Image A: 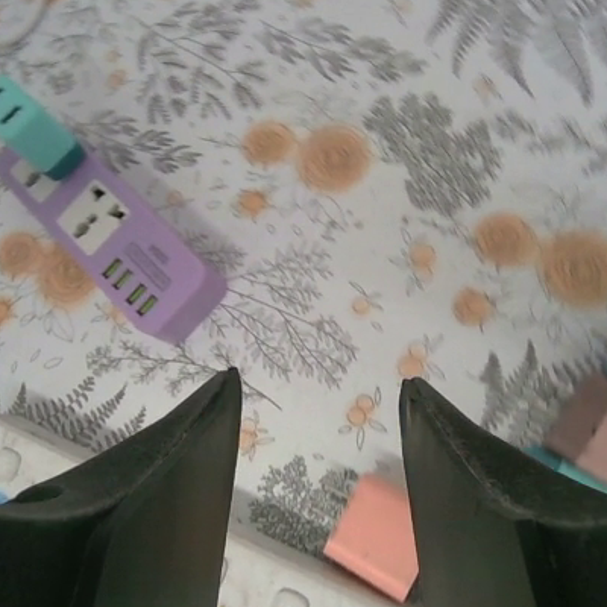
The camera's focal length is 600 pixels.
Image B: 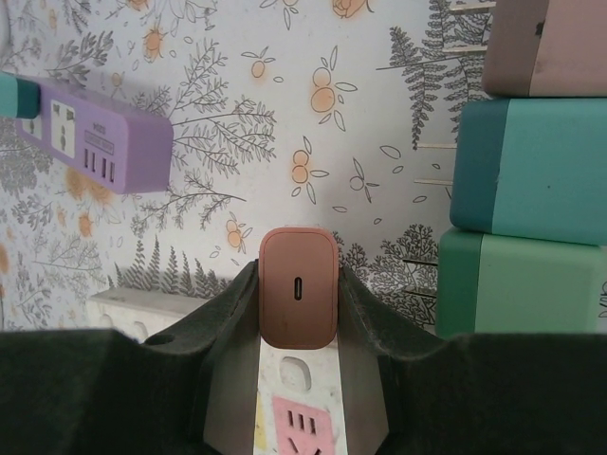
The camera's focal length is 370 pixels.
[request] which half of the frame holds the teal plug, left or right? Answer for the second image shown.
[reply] left
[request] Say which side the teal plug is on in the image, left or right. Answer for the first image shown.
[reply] left
